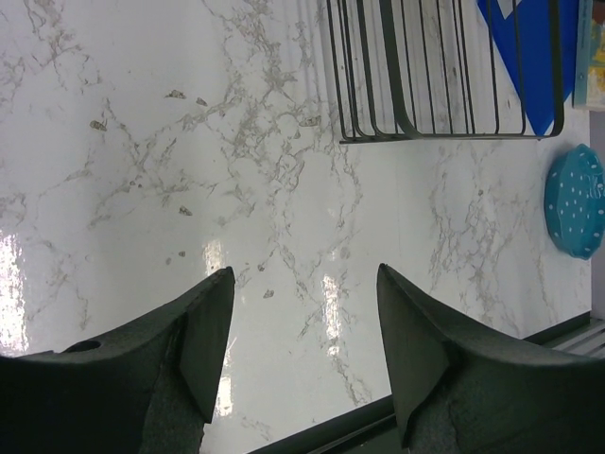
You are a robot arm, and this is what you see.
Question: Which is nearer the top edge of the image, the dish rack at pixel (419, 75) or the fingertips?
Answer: the dish rack at pixel (419, 75)

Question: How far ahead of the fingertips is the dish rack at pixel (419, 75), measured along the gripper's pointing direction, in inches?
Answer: 13.3

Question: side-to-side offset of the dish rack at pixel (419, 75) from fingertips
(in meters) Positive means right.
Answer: 0.135

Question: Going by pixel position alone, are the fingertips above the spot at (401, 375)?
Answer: yes

